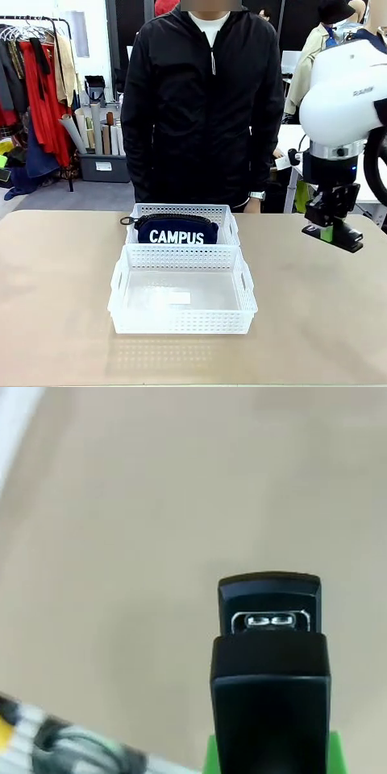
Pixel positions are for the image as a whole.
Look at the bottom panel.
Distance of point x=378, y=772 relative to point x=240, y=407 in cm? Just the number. 35.5
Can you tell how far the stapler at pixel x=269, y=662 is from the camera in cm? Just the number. 9.2
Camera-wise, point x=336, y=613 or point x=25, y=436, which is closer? point x=25, y=436
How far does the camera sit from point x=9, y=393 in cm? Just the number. 20.6
